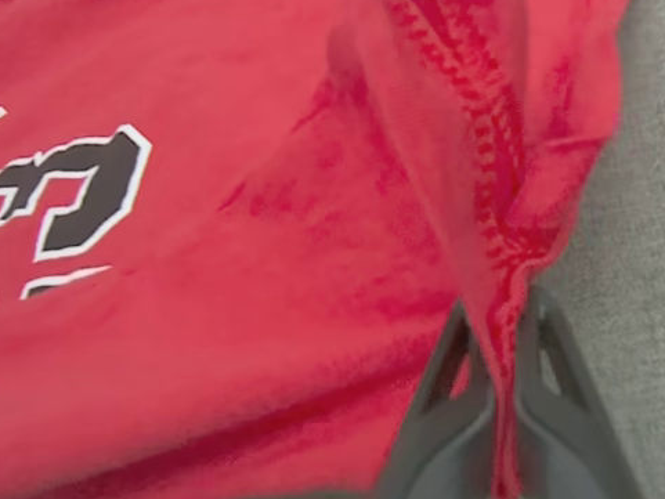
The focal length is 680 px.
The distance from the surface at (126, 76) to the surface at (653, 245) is 16.7 centimetres.
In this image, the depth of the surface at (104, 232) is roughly 18.8 centimetres.
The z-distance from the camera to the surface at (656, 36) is 15.3 centimetres.
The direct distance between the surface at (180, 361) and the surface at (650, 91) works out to 11.8 centimetres.
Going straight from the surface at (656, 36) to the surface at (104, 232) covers 14.6 centimetres.
